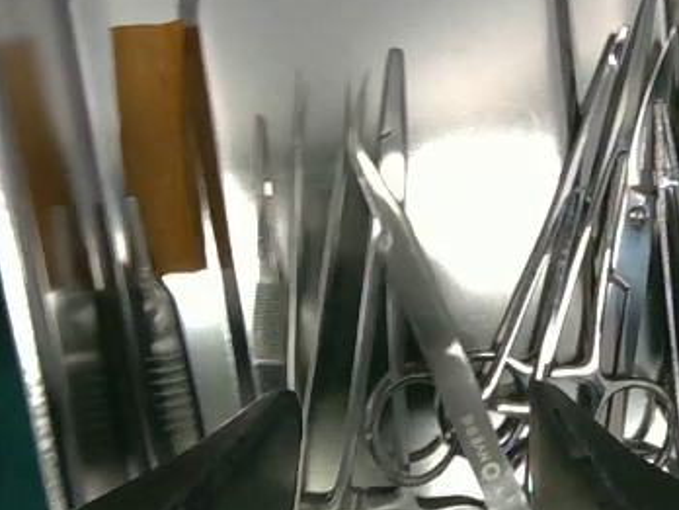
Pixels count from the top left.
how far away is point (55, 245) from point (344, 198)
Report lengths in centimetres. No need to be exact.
7 cm
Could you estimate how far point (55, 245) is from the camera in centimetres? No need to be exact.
17 cm
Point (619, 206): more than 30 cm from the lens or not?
nope
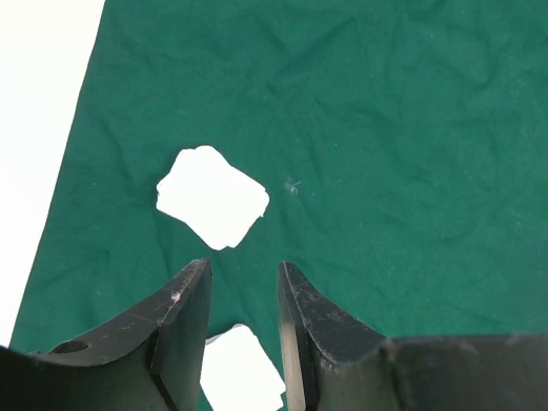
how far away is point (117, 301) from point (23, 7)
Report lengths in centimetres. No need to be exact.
20 cm
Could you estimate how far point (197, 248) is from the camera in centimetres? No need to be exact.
29 cm
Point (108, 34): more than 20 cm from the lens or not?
yep
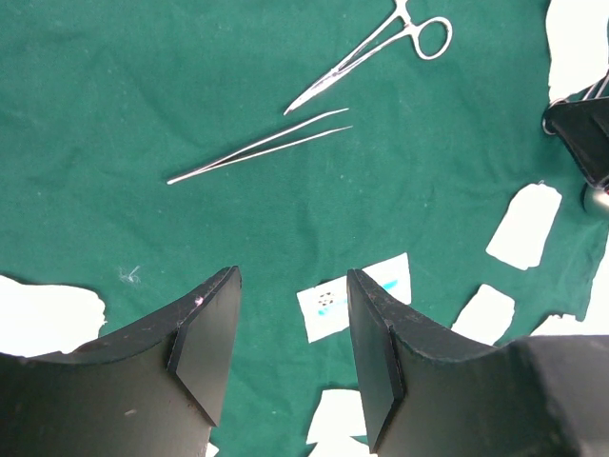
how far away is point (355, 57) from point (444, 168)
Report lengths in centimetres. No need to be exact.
11 cm
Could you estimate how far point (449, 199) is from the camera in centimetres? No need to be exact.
29 cm
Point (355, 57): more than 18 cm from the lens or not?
yep
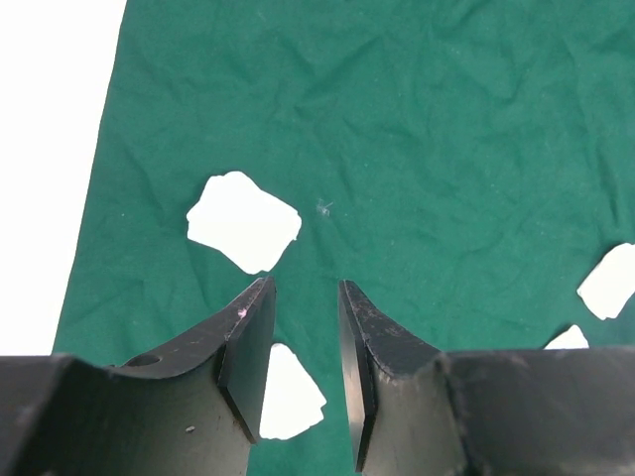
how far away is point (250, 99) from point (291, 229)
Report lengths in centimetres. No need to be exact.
9 cm
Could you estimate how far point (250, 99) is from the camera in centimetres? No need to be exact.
26 cm
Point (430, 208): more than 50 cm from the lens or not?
nope
